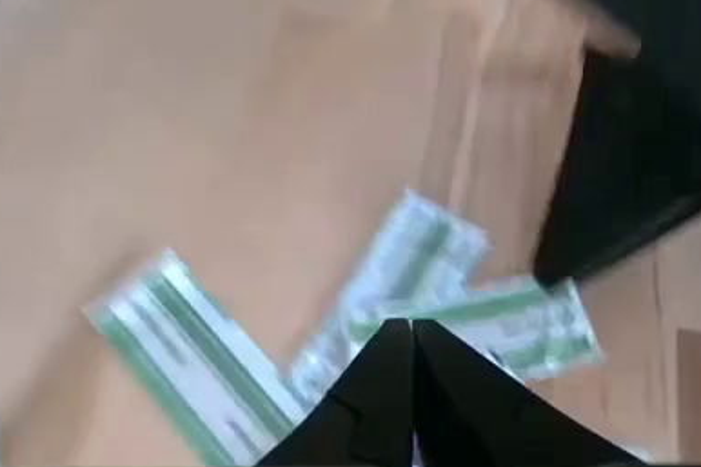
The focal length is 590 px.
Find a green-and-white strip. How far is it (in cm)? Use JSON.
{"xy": [202, 367], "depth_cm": 18.9}
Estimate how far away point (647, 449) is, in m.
0.186
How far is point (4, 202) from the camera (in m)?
0.215
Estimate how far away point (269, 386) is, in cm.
18.8
